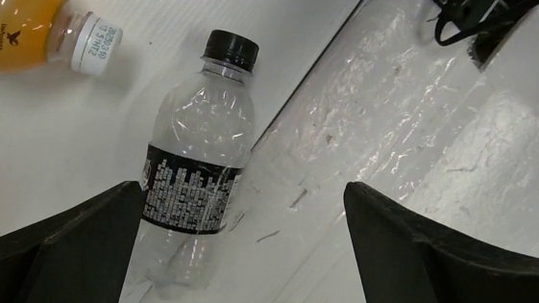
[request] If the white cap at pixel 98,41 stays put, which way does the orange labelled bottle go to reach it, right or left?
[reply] right
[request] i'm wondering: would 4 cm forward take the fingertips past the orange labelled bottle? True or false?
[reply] false
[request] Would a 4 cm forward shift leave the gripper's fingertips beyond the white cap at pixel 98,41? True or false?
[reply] false
